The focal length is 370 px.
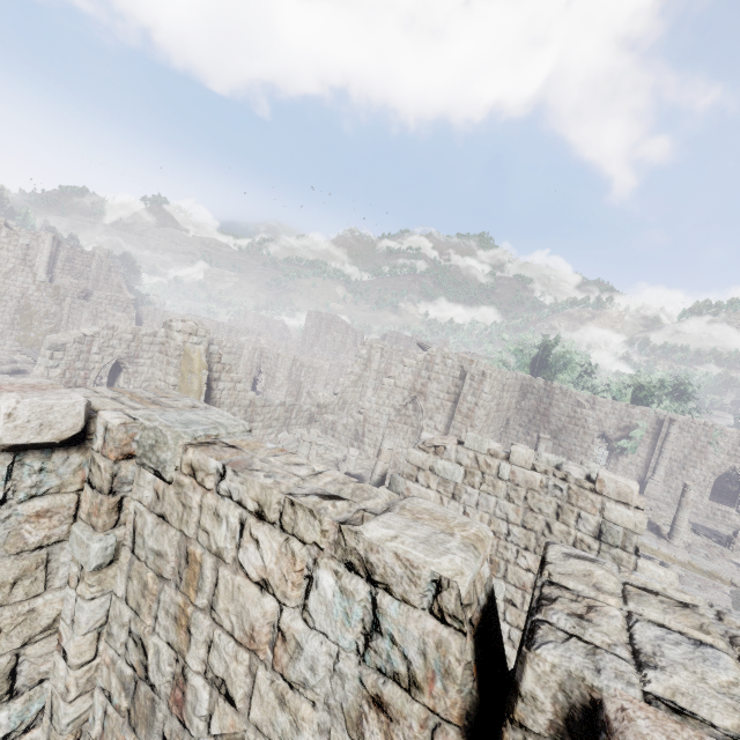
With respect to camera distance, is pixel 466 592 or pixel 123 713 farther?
pixel 123 713

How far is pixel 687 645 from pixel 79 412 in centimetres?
436

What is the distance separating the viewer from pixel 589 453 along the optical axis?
78.8ft

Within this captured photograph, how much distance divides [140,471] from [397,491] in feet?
23.0

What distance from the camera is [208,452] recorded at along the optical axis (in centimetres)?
305

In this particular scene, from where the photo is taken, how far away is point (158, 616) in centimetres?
319

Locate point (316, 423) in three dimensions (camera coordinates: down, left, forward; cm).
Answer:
(340, 340, 2338)

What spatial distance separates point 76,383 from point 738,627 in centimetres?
2574

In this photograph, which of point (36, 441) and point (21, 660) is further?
point (21, 660)

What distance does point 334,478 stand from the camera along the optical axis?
10.1 ft

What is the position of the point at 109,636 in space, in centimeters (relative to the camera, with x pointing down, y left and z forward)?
(254, 248, 353)

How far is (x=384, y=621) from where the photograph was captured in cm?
215

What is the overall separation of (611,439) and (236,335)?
4714cm

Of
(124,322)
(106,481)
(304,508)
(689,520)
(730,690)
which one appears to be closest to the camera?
(730,690)

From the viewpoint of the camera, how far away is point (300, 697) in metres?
2.43

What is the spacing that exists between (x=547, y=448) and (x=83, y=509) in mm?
23886

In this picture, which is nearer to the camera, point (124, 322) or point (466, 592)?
point (466, 592)

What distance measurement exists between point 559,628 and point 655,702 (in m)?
0.38

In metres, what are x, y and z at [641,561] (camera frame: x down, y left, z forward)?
(3.50, -4.96, 6.77)

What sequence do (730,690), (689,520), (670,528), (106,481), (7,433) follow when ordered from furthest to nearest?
1. (689,520)
2. (670,528)
3. (106,481)
4. (7,433)
5. (730,690)

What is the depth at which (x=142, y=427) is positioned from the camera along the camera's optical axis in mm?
3400

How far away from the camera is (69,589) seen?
3.46m

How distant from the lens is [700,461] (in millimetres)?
28375
